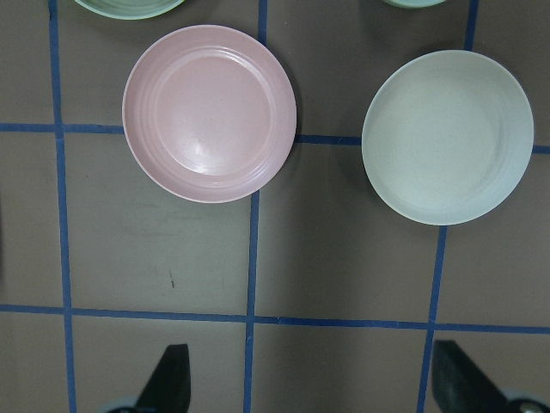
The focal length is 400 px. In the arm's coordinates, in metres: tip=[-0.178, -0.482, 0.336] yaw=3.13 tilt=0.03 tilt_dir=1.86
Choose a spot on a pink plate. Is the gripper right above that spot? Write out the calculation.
Pink plate: pixel (209, 103)
Going straight down, the gripper lands at: (286, 214)
Gap right in the picture ~ -0.090 m
Gap up in the picture ~ 0.139 m
Picture right, in the arm's axes = (cos(yaw), sin(yaw)) = (cos(3.13), sin(3.13)) = (-1.000, 0.012)
Picture up, in the arm's axes = (-sin(yaw), cos(yaw)) = (-0.012, -1.000)
Move = gap right * picture right + gap up * picture up = -0.090 * (-1.000, 0.012) + 0.139 * (-0.012, -1.000) = (0.088, -0.140) m
Target = tip + move = (-0.178, -0.482) + (0.088, -0.140) = (-0.090, -0.622) m
Length of the move = sqrt(0.088**2 + (-0.140)**2) = 0.165 m
Lined up (within 0.02 m)? 0.165 >= 0.02, so no
